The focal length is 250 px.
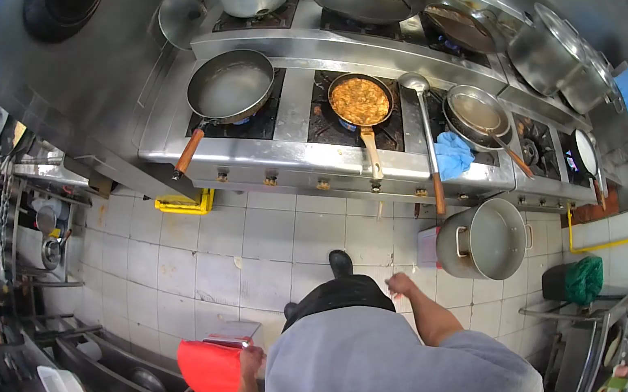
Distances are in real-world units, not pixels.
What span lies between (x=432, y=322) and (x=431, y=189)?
0.508 metres

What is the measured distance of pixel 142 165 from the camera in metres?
0.737

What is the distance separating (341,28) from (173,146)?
70.1cm

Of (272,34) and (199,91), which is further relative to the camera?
(272,34)

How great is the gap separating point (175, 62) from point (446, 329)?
1.198m

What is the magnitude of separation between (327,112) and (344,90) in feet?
0.291

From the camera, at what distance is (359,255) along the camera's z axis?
140.3 centimetres

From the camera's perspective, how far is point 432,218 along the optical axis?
1442 mm

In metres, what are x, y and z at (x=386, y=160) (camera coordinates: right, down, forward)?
(0.217, -0.107, 0.722)

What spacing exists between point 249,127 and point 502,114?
0.858 meters

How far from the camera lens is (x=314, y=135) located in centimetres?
73.4

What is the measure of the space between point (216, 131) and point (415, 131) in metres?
0.626

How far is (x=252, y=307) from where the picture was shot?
4.163 feet

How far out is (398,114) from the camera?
0.757 metres

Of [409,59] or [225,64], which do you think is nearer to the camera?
[225,64]

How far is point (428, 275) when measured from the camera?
133.8 cm

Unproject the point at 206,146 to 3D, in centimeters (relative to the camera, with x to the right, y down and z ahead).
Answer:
(-50.6, -22.7, 108.3)

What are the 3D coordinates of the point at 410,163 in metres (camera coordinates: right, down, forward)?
(0.292, -0.099, 0.719)

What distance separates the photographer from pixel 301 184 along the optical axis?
0.869 meters

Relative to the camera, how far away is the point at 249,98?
2.355 ft
